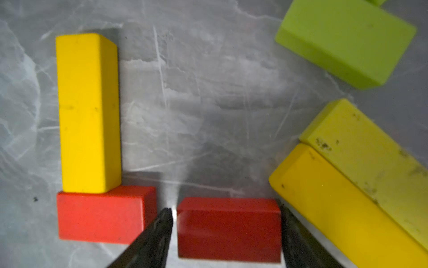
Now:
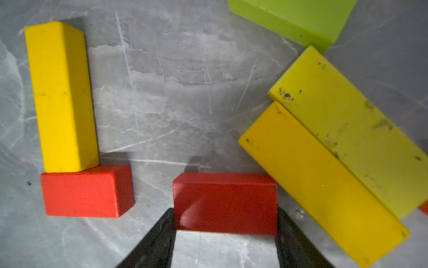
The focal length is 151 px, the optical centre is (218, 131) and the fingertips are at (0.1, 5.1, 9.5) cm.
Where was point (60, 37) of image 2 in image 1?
[97, 51]
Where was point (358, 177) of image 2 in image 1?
[398, 223]
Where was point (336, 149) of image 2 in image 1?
[376, 196]
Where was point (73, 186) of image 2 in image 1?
[95, 208]
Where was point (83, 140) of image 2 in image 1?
[109, 158]
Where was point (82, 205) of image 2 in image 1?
[103, 230]
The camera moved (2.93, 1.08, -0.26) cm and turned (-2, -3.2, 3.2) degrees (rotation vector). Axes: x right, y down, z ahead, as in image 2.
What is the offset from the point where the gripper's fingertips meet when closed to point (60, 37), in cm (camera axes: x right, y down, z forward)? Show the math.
In image 1: (97, 51)
Lens distortion: small
Corrected for the turn = (97, 51) rotated by (2, 3.2, -3.2) degrees = (104, 54)
Parallax in x = 104 - 60 = 44 px
Pixels from centre = 104 - 218 = -114 px
Depth = (focal length · move right - pixels from centre · move ahead) / parallax = (151 · 2.93 - (-114) · (-0.26)) / 44 = (442.43 - 29.64) / 44 = 412.79 / 44 = 9.4 cm
Right of the camera ≈ -9.9 cm
Down from the camera ≈ -5.4 cm
From the fingertips = (right, down, depth) - fingertips = (-9.9, -5.4, 9.4) - (0.1, 5.1, 9.5) = (-10.0, -10.5, -0.1) cm
Between the fingers? no
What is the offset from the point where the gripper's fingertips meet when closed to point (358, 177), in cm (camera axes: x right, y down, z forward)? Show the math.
In image 1: (398, 223)
Lens distortion: small
Corrected for the turn = (398, 223) rotated by (2, 3.2, -3.2) degrees = (421, 211)
Parallax in x = 421 - 358 = 63 px
Pixels from centre = 421 - 218 = 203 px
Depth = (focal length · move right - pixels from centre · move ahead) / parallax = (151 · 2.93 - 203 · (-0.26)) / 63 = (442.43 - (-52.78)) / 63 = 495.21 / 63 = 7.9 cm
Right of the camera = (x - centre x) · depth / focal length = (358 - 218) · 7.9 / 151 = 7.3 cm
Down from the camera = (y - centre y) · depth / focal length = (177 - 131) · 7.9 / 151 = 2.4 cm
From the fingertips = (right, down, depth) - fingertips = (7.3, 2.4, 7.9) - (0.1, 5.1, 9.5) = (7.2, -2.7, -1.6) cm
Between the fingers? no
